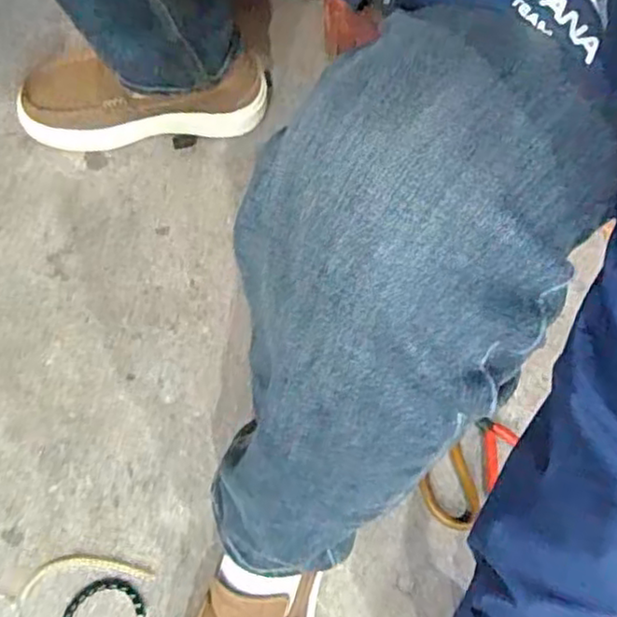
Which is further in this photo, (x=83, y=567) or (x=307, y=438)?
(x=83, y=567)

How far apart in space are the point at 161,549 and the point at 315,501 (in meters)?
0.35

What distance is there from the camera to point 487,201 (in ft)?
0.69

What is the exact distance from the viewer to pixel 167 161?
2.645ft

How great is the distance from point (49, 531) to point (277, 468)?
0.42m

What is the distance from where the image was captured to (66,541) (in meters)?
0.65

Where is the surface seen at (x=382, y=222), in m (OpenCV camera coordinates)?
(0.023, -0.026, 0.212)

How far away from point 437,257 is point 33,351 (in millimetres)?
617

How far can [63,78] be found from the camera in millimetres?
754

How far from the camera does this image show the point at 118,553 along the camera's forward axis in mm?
649

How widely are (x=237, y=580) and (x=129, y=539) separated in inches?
6.06

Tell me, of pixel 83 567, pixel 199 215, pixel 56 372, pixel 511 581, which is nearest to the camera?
pixel 511 581

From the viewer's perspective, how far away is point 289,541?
0.42 m

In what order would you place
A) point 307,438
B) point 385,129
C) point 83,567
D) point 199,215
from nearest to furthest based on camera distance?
point 385,129 → point 307,438 → point 83,567 → point 199,215

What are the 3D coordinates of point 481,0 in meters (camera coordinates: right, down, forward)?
(0.063, -0.112, 0.256)

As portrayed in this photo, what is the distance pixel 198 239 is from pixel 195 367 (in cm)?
15.2

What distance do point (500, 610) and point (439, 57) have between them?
14.27 inches

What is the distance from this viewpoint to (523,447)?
418 mm

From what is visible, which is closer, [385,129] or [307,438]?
[385,129]

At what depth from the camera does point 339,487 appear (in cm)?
34.3

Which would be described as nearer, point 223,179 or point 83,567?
point 83,567

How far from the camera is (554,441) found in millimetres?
378

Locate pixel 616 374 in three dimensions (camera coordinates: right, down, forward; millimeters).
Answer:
(133, 29, 289)
